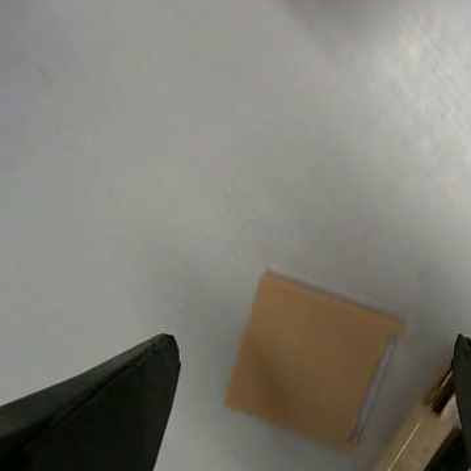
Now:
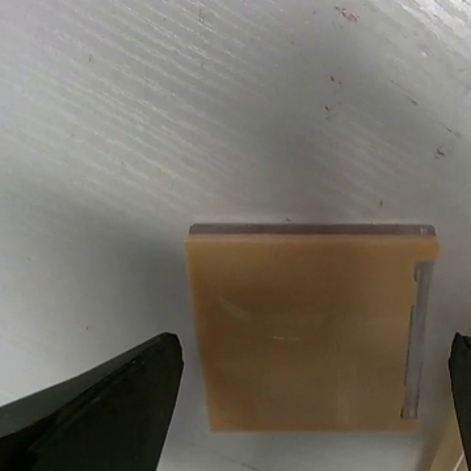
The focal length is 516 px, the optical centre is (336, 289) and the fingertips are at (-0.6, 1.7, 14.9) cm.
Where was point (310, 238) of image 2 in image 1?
[333, 299]
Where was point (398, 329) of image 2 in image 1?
[364, 374]
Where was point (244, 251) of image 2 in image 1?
[292, 293]
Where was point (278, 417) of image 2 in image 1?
[270, 410]
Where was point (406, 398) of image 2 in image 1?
[355, 427]
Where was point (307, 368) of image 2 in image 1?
[301, 381]
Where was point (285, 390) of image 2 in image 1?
[281, 391]
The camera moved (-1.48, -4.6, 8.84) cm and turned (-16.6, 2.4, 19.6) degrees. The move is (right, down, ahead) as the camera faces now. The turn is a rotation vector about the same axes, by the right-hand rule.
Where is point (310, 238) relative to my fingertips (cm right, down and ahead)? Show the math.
Match in image 1: (333, 299)
Lens distortion: small
With the camera's turn undone = (333, 299) rotated by (16.6, -2.4, -19.6) degrees = (289, 153)
Parallax in y = 153 - 238 = -85 px
Pixels from centre = 153 - 289 = -136 px
Depth = (focal length * move down - pixels from centre * move ahead) / parallax = (516 * (-4.6) - (-136) * 8.84) / (-85) = (-2373.6 - (-1202.24)) / (-85) = -1171.36 / (-85) = 13.8 cm
Right of the camera = (x - centre x) * depth / focal length = (310 - 336) * 13.8 / 516 = -0.7 cm
Down from the camera = (y - centre y) * depth / focal length = (238 - 289) * 13.8 / 516 = -1.4 cm
From the fingertips = (right, down, depth) - fingertips = (-0.7, -1.4, 13.8) - (-0.6, 1.7, 14.9) = (-0.1, -3.1, -1.1) cm
Between the fingers? no
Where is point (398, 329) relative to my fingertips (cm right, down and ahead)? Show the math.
Match in image 1: (364, 374)
Lens distortion: small
With the camera's turn undone = (364, 374) rotated by (16.6, -2.4, -19.6) degrees = (344, 216)
Parallax in y = 216 - 329 = -113 px
Pixels from centre = 216 - 289 = -73 px
Depth = (focal length * move down - pixels from centre * move ahead) / parallax = (516 * (-4.6) - (-73) * 8.84) / (-113) = (-2373.6 - (-645.32)) / (-113) = -1728.28 / (-113) = 15.3 cm
Right of the camera = (x - centre x) * depth / focal length = (398 - 336) * 15.3 / 516 = 1.8 cm
Down from the camera = (y - centre y) * depth / focal length = (329 - 289) * 15.3 / 516 = 1.2 cm
From the fingertips = (right, down, depth) - fingertips = (1.8, 1.2, 15.3) - (-0.6, 1.7, 14.9) = (2.4, -0.5, 0.4) cm
Between the fingers? maybe
